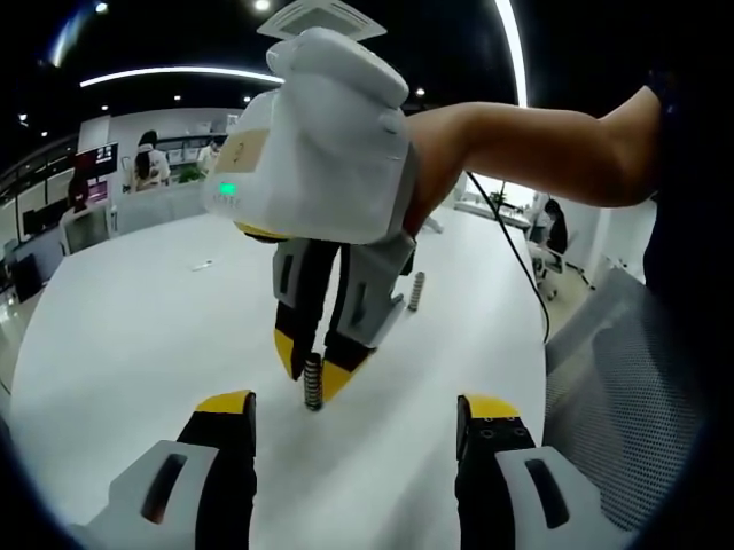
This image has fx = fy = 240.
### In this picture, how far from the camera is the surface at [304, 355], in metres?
It's roughly 0.166 m from the lens.

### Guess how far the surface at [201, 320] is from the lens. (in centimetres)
Around 25.9 cm.

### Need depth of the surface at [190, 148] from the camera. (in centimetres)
Maybe 302.8 cm.

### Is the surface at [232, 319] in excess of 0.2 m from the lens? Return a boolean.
True

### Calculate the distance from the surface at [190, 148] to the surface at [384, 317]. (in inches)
It's about 193.7 in.

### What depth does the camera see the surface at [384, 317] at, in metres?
The surface at [384, 317] sits about 0.127 m away.

